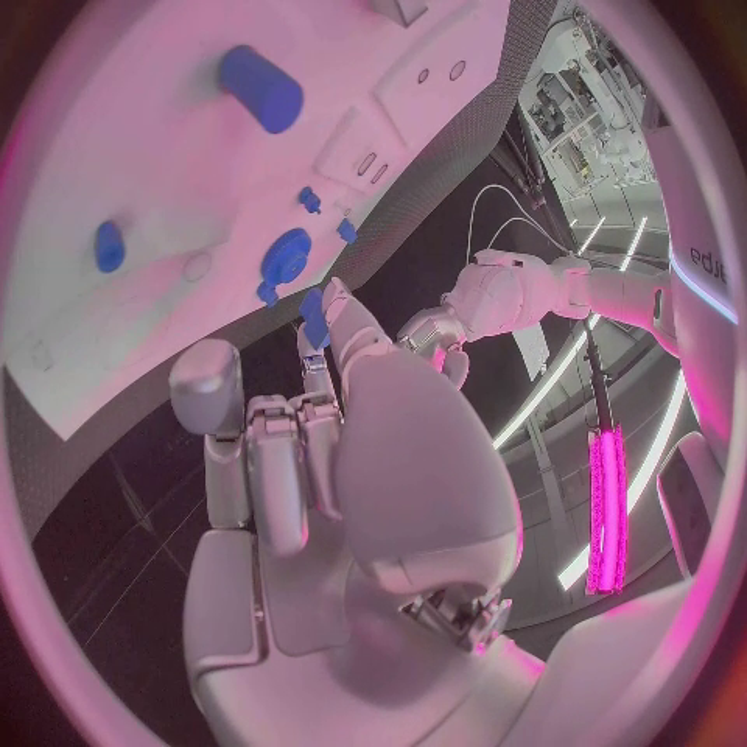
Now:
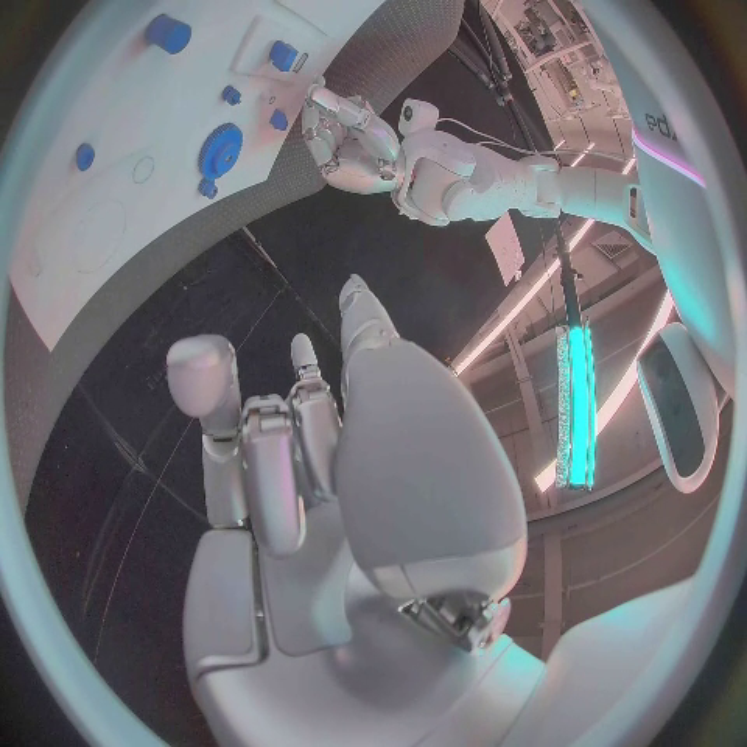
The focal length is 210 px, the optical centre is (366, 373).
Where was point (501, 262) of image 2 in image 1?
[528, 358]
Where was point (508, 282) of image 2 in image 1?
[533, 377]
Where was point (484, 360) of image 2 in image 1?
[504, 449]
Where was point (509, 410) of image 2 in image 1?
[531, 500]
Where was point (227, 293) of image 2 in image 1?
[259, 371]
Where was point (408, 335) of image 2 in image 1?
hidden
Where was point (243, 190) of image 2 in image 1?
[297, 292]
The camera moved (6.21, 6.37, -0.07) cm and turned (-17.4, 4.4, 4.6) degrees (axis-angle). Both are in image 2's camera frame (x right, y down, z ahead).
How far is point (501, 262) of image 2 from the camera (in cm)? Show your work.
In image 1: (528, 358)
Lens distortion: too large to triangulate
Depth ≈ 100.3 cm
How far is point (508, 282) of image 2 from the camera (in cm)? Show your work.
In image 1: (533, 377)
Lens distortion: too large to triangulate
Depth ≈ 105.4 cm
